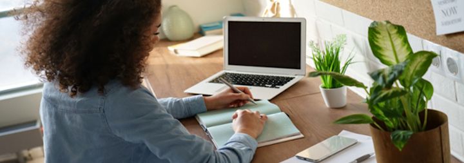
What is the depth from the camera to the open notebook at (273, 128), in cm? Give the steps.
Opposite edges: (196, 116), (303, 136)
True size across the line of sight ≈ 30.7 cm
Apparent size = √((303 − 196)² + (136 − 116)²) = 109 px
Focal length ≈ 570 px
Depth = focal length × true size / apparent size = 570 × 30.7 / 109 = 160.5 cm
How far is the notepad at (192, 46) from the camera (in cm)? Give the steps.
Opposite edges: (170, 52), (223, 36)
True size across the line of sight ≈ 23.8 cm
Apparent size = √((223 − 170)² + (52 − 36)²) = 55 px
Depth = focal length × true size / apparent size = 570 × 23.8 / 55 = 246.7 cm
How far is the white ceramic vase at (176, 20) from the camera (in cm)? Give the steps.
Opposite edges: (176, 5), (176, 41)
True size across the line of sight ≈ 17.0 cm
Apparent size = 41 − 5 = 36 px
Depth = focal length × true size / apparent size = 570 × 17.0 / 36 = 269.2 cm
